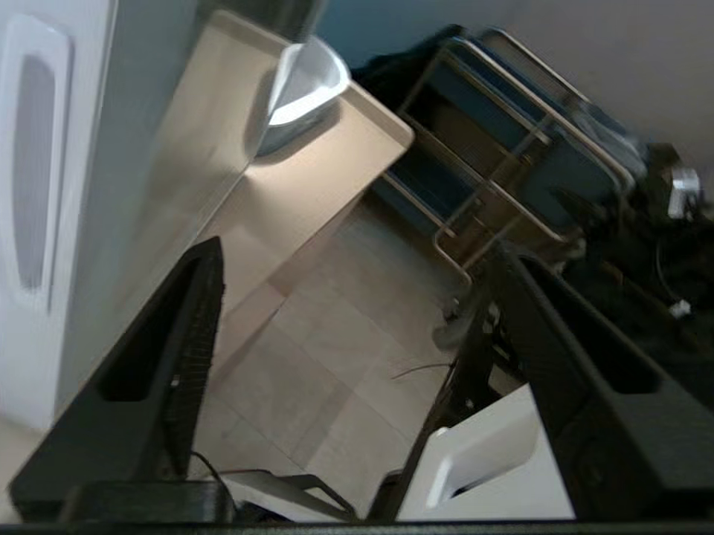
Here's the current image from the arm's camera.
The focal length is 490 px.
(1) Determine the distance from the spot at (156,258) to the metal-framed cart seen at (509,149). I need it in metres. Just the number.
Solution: 1.784
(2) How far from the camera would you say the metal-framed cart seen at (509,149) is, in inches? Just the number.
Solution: 75.8
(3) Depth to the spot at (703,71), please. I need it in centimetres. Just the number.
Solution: 193.2
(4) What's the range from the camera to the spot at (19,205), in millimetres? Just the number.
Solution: 173
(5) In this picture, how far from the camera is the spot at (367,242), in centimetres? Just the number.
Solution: 225.0
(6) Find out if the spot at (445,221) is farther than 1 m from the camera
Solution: yes
